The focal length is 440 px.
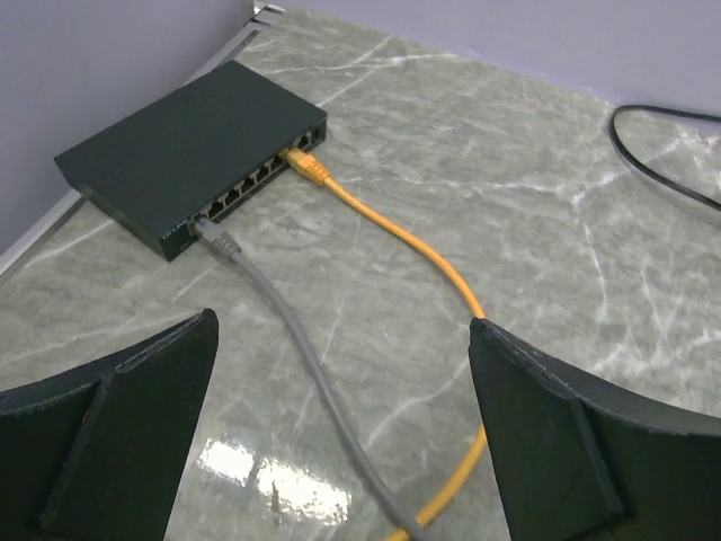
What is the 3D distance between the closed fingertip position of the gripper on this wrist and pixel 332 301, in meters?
0.123

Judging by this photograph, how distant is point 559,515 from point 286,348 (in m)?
0.187

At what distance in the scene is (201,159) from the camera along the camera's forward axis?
0.961ft

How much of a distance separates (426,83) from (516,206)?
15.8cm

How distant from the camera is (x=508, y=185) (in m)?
0.346

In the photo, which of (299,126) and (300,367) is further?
(299,126)

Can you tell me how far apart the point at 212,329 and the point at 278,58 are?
343 mm

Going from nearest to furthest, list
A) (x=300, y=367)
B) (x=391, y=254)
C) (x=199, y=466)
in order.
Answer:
(x=199, y=466) → (x=300, y=367) → (x=391, y=254)

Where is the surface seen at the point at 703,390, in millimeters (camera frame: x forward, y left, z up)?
(265, -210, -71)

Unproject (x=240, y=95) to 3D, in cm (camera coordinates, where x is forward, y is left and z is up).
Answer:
(33.3, 9.0, 13.5)

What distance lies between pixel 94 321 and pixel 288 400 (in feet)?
0.396

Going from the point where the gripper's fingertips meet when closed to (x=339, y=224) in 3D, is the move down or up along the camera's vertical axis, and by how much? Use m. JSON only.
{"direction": "up", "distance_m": 0.051}

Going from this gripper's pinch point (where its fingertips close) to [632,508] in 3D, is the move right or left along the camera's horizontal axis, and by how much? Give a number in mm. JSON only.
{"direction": "right", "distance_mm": 45}

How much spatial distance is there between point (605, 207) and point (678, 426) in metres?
0.328

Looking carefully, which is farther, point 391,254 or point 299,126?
point 299,126

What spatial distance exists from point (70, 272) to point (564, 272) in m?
0.320

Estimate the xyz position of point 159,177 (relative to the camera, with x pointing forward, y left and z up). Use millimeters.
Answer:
(280, 128, 61)

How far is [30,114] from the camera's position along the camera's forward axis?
0.283m

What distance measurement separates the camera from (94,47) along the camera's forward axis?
311 millimetres

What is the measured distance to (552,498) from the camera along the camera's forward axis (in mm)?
85

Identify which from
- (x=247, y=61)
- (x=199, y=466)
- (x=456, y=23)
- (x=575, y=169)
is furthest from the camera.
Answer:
(x=456, y=23)

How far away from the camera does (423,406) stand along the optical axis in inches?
9.52

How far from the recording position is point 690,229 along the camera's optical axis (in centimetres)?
34.1

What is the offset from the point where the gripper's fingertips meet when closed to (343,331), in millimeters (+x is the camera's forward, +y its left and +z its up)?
(112, 3, -17)

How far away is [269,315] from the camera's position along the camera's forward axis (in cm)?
26.3

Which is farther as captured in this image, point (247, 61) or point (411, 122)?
point (247, 61)

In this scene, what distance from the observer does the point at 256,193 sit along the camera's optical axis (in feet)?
1.027
